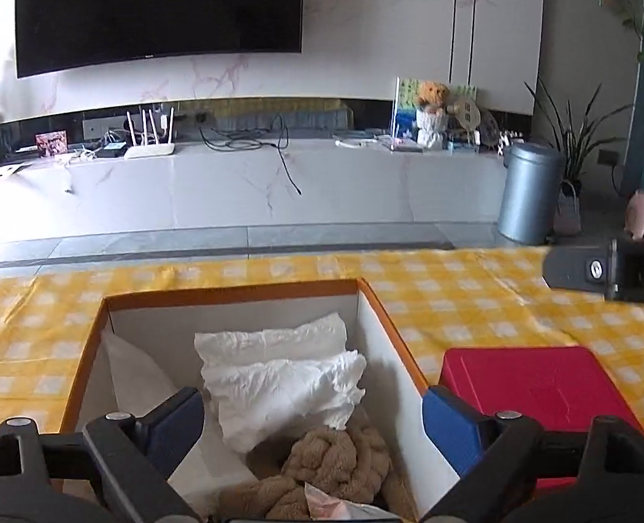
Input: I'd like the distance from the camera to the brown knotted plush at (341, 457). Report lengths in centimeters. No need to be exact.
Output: I'd say 26 centimeters.
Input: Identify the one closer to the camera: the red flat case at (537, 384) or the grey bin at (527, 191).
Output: The red flat case is closer to the camera.
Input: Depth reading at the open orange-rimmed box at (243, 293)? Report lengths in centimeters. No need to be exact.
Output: It's about 34 centimeters away.
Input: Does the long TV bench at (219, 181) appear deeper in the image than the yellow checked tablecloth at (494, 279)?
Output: Yes
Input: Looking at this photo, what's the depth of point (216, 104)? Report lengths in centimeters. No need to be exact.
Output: Depth: 176 centimeters.
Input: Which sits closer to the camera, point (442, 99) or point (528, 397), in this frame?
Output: It looks like point (528, 397) is nearer.
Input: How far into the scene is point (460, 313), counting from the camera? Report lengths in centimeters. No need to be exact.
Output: That's 53 centimeters.
